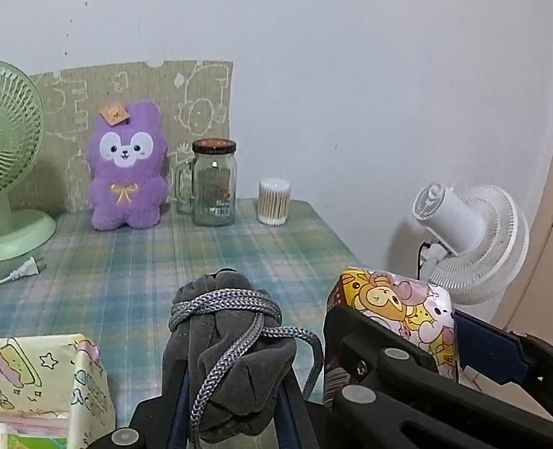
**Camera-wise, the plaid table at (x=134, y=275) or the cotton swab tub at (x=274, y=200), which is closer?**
The plaid table is in front.

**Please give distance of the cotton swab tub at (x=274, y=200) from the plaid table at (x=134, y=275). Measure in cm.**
They're about 27.3 centimetres apart.

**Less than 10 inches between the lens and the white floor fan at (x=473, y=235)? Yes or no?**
no

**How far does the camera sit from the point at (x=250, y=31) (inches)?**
I'd estimate 23.3 inches.

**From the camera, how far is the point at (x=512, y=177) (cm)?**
About 95.0 centimetres from the camera.

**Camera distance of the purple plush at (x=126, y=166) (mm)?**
Maybe 534 millimetres.

